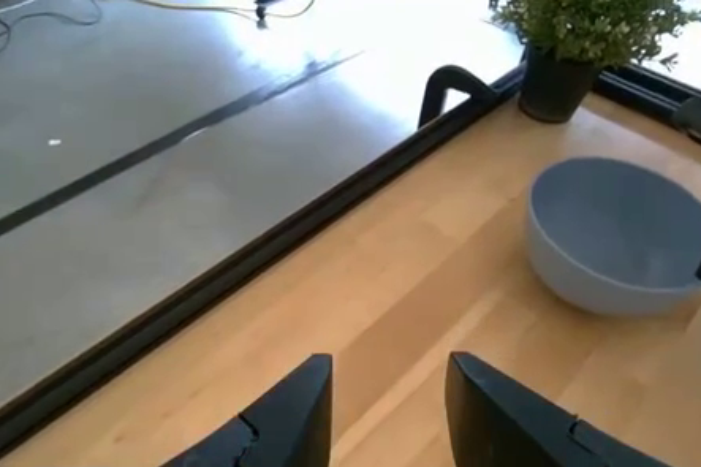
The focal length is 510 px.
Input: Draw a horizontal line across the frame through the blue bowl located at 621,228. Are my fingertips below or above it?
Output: below
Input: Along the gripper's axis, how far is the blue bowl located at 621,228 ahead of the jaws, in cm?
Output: 35.3 cm
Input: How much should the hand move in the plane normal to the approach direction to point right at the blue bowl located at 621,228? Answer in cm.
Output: right: 23.8 cm; down: 4.9 cm
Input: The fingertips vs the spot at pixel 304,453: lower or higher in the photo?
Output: higher
